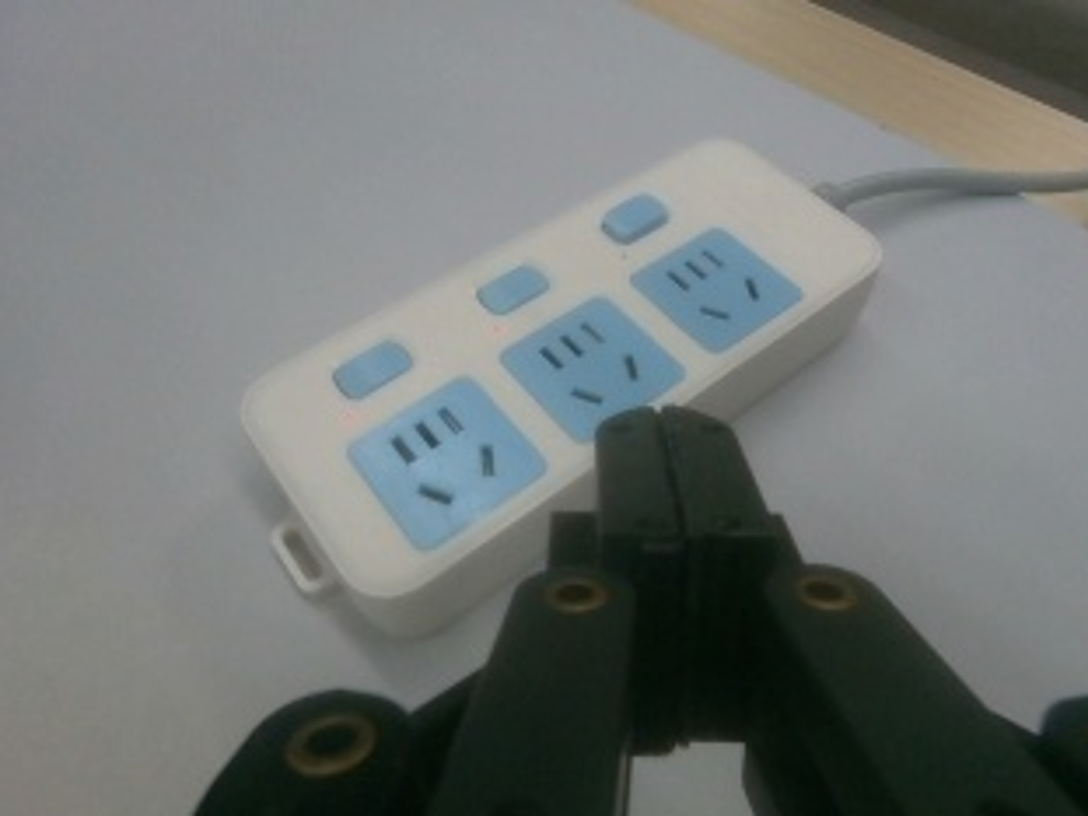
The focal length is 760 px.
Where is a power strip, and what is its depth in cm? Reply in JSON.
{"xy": [659, 302], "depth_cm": 19.8}
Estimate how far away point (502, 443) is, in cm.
17.4
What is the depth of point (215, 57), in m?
0.309
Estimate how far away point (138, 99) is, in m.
0.293
